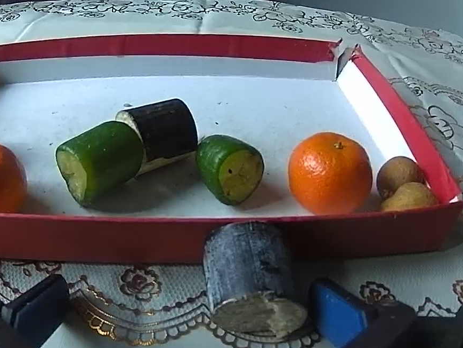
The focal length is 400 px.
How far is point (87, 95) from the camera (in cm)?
27.4
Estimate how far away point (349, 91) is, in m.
0.288
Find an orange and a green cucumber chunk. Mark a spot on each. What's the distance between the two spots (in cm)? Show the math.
Orange: at (330, 177), depth ≈ 17.2 cm
Green cucumber chunk: at (102, 158), depth ≈ 17.8 cm
Offset in the image plane ≈ 10.4 cm
Depth offset = 17.8 - 17.2 = 0.6 cm
Straight-line distance = √(offset in the image plane² + depth offset²) = √(10.4² + 0.6²) = 10.4 cm
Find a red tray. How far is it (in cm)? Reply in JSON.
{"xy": [318, 86], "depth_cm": 29.7}
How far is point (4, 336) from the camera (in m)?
0.079
